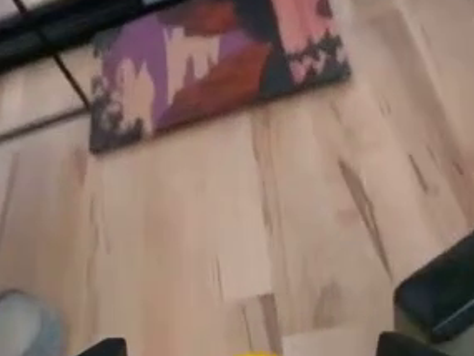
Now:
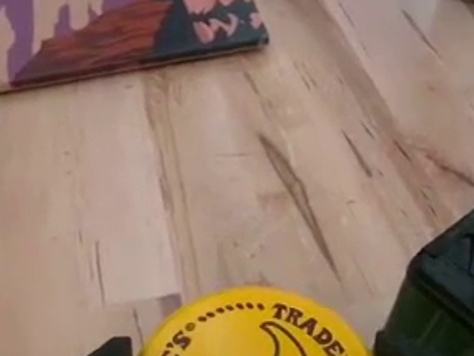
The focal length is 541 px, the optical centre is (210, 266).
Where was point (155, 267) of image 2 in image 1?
[257, 272]
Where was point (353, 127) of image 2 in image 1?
[418, 147]
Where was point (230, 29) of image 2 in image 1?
[319, 65]
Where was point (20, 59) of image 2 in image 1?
[160, 109]
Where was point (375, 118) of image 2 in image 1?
[437, 138]
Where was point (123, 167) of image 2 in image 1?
[236, 194]
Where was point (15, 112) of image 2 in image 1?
[159, 153]
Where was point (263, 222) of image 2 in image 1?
[337, 235]
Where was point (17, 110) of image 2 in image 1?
[160, 151]
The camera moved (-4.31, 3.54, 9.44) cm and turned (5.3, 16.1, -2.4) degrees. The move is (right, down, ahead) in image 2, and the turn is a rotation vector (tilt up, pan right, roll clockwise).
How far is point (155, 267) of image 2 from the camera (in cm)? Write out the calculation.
Match in image 1: (257, 272)
Lens distortion: small
Corrected for the turn = (257, 272) rotated by (-5.3, -16.1, 2.4) degrees = (102, 322)
Shift in y = 322 - 267 = 55 px
Pixels from centre = 322 - 266 = 56 px
Depth = (focal length * move down - pixels from centre * move ahead) / shift = (541 * 3.54 - 56 * 9.44) / 55 = (1915.14 - 528.64) / 55 = 1386.5 / 55 = 25.2 cm
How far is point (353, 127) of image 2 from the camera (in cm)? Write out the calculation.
Match in image 1: (418, 147)
Lens distortion: small
Corrected for the turn = (418, 147) rotated by (-5.3, -16.1, 2.4) degrees = (258, 210)
Shift in x = 258 - 353 = -95 px
Pixels from centre = 258 - 210 = 48 px
Depth = (focal length * move right - pixels from centre * move ahead) / shift = (541 * (-4.31) - 48 * 9.44) / (-95) = (-2331.71 - 453.12) / (-95) = -2784.83 / (-95) = 29.3 cm
